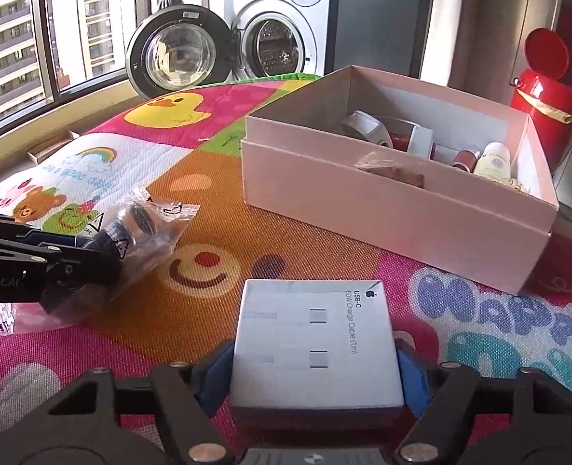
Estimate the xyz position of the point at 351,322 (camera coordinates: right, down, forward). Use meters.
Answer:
(0.025, 0.035, 0.134)

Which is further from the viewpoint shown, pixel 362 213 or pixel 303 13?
pixel 303 13

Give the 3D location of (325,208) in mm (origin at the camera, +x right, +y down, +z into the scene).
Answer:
(25, -15, 228)

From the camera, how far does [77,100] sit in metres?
1.760

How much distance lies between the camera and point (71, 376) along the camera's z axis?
15.1 cm

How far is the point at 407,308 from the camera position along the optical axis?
0.618 ft

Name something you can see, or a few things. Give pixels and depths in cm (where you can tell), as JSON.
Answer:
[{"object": "white USB-C cable box", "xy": [317, 347]}, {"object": "pink box", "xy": [382, 216], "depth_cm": 21.0}]

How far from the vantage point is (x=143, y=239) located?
0.197 m

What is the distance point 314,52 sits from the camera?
129.1cm

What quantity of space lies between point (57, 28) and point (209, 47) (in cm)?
106.7

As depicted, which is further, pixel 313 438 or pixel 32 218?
pixel 32 218

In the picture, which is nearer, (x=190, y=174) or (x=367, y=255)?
(x=367, y=255)

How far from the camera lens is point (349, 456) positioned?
5.3 cm

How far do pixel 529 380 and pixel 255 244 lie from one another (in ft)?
0.597

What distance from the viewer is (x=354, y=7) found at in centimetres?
108.8

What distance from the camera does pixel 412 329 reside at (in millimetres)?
177

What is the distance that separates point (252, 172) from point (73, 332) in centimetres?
15.3

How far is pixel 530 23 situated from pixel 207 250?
136.1 centimetres
